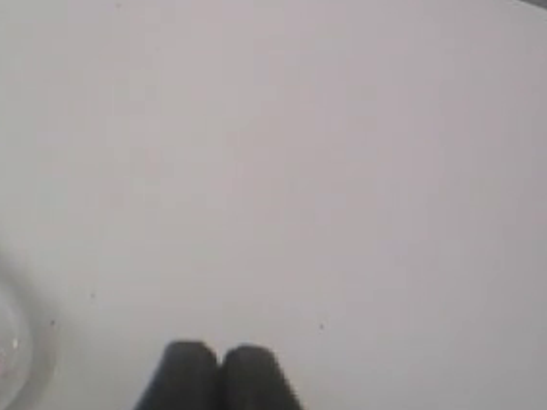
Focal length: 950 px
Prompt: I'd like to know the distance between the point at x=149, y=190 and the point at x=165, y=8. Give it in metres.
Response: 0.105 metres

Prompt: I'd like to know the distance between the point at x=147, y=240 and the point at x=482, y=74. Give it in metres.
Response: 0.199 metres

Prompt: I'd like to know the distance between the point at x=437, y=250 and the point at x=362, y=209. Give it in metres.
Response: 0.036 metres

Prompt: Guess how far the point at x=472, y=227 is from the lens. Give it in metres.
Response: 0.423 metres

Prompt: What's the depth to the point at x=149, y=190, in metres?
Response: 0.390 metres

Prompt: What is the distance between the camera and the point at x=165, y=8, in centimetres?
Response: 44.8 centimetres

